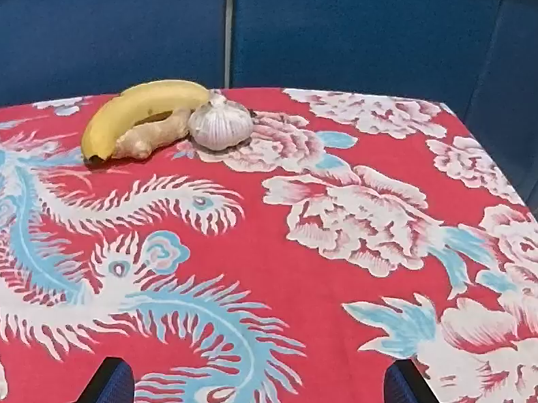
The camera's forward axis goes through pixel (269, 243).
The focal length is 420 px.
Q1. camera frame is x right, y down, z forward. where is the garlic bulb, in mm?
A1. (-35, -107, 336)

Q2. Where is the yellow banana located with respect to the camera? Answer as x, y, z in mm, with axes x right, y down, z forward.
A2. (-117, -134, 357)

